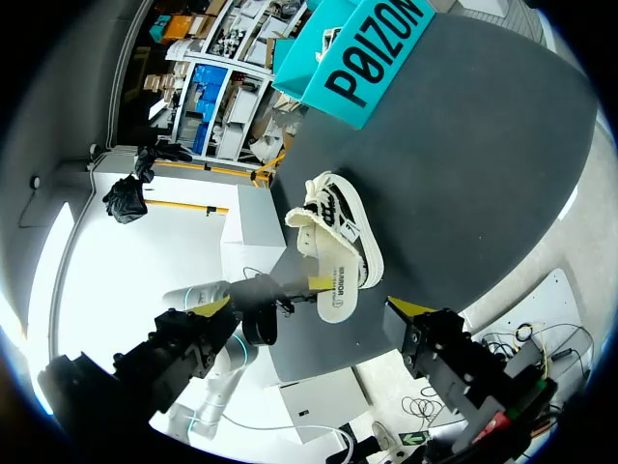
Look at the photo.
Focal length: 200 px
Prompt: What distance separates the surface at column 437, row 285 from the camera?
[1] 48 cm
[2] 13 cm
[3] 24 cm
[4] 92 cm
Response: [3]

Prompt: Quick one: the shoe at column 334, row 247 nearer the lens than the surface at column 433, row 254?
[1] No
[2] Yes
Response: [1]

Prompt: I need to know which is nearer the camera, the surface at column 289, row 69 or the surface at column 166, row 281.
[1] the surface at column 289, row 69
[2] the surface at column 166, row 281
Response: [1]

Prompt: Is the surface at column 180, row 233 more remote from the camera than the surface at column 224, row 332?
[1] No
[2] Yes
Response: [2]

